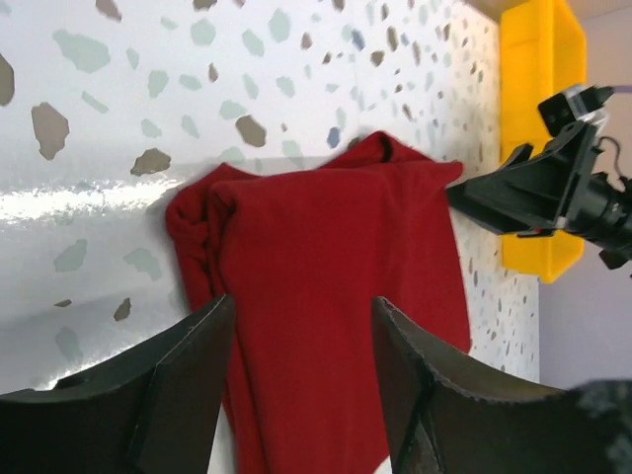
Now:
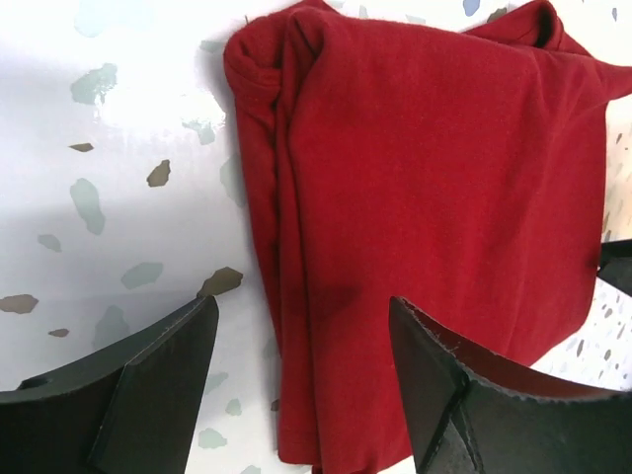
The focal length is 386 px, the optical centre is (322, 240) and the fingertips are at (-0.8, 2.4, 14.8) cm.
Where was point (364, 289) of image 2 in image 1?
[292, 361]
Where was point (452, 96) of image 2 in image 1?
[331, 211]
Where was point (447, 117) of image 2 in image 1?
[329, 227]
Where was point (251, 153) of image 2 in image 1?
[192, 281]
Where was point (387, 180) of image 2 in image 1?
[294, 279]
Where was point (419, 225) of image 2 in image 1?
[324, 306]
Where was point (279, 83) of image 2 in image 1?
[207, 231]
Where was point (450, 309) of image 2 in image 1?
[361, 363]
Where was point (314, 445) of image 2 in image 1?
out of view
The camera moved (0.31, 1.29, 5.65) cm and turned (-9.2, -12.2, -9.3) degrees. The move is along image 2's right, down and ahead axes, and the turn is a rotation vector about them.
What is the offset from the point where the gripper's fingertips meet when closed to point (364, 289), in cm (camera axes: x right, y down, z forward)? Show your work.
In image 1: (292, 361)
Lens distortion: small
Without the rotation = (292, 361) rotated by (9.2, 12.2, 9.3) degrees = (360, 296)
Shift in y = 296 - 289 = 7 px, too small to triangulate
Depth ≈ 16.6 cm
Right of the camera = (x - centre x) * depth / focal length = (364 - 322) * 16.6 / 386 = 1.8 cm
Down from the camera = (y - centre y) * depth / focal length = (289 - 240) * 16.6 / 386 = 2.1 cm
Offset = (right, down, depth) - fingertips = (1.8, 2.1, 16.6) - (-0.8, 2.4, 14.8) = (2.6, -0.3, 1.8) cm
Between the fingers? maybe
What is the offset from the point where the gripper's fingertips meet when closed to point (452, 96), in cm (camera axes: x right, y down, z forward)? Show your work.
In image 1: (331, 211)
Lens distortion: small
Without the rotation = (331, 211) rotated by (9.2, 12.2, 9.3) degrees = (426, 154)
Shift in y = 154 - 96 = 58 px
Pixels from centre = 154 - 240 = -86 px
Depth = (focal length * move down - pixels from centre * move ahead) / shift = (386 * 1.29 - (-86) * 5.65) / 58 = (497.94 - (-485.9)) / 58 = 983.84 / 58 = 17.0 cm
Right of the camera = (x - centre x) * depth / focal length = (452 - 322) * 17.0 / 386 = 5.7 cm
Down from the camera = (y - centre y) * depth / focal length = (96 - 240) * 17.0 / 386 = -6.3 cm
Offset = (right, down, depth) - fingertips = (5.7, -6.3, 17.0) - (-0.8, 2.4, 14.8) = (6.5, -8.7, 2.2) cm
Between the fingers? no
